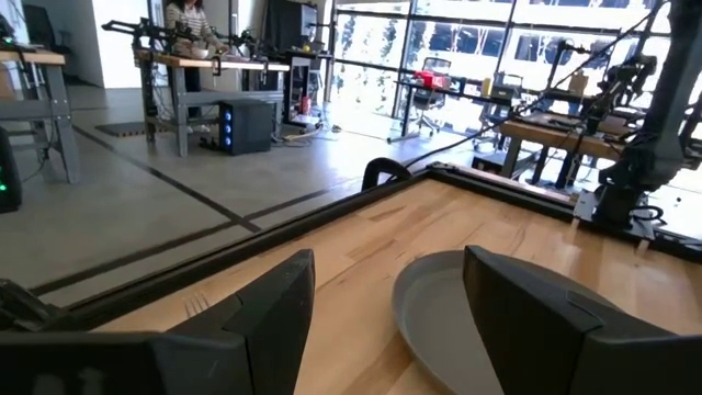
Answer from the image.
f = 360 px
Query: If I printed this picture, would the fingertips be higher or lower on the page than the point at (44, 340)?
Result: higher
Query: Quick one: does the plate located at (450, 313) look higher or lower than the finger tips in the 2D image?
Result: lower
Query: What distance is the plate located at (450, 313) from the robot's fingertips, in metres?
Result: 0.307
